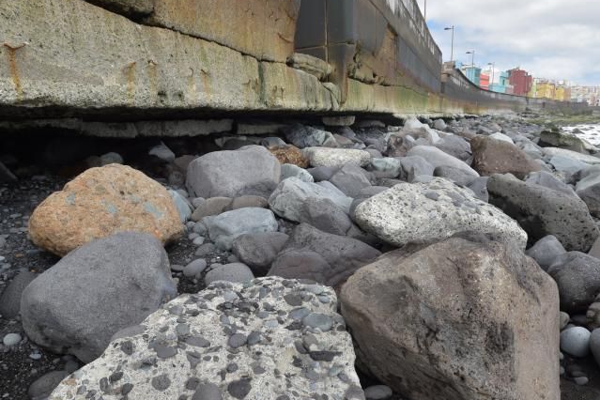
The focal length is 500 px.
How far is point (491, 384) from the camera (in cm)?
98.9
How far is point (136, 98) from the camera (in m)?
1.861
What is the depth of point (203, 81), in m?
2.248
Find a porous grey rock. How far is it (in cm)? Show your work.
Position in the image: (432, 215)
Edge pixels: (355, 211), (524, 232)
Apparent size = √((524 − 355)² + (232 − 211)²) = 170 px
Physical size ≈ 56.2 cm
Depth = focal length × physical size ÷ apparent size = 500 × 56.2 ÷ 170 = 165.3 cm
